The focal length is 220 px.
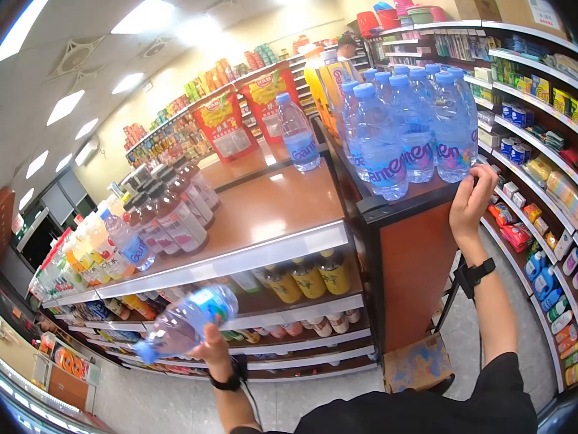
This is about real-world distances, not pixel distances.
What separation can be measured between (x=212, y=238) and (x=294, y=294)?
490mm

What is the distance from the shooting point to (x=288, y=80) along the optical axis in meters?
0.64

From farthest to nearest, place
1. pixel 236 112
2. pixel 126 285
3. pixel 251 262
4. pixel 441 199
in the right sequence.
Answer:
pixel 236 112
pixel 126 285
pixel 251 262
pixel 441 199

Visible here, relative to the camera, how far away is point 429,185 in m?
0.34

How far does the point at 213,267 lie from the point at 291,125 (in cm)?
35.1

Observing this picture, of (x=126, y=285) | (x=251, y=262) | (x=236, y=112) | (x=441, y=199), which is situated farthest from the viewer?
(x=236, y=112)

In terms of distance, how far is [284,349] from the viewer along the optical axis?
0.93 m

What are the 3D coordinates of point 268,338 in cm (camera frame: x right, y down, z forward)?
(-8.8, 51.0, 83.0)

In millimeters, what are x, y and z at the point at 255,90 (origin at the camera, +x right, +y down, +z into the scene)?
(-110, -419, 646)

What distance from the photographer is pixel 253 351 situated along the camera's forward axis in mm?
924

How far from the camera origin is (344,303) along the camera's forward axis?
547 mm

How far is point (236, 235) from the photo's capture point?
2.875 feet

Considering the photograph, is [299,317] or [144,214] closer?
[144,214]

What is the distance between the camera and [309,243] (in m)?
0.38

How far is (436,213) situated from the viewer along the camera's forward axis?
0.33m

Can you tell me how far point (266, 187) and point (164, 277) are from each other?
1.627 ft

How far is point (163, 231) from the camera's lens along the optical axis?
44.4 centimetres

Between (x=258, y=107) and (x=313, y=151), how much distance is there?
0.32m

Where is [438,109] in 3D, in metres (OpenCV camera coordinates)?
(0.233, -0.170, 0.260)

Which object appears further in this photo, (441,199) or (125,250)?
(125,250)

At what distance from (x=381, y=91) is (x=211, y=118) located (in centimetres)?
59.4

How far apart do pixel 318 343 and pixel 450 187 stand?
908 millimetres

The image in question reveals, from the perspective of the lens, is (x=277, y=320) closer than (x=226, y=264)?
No
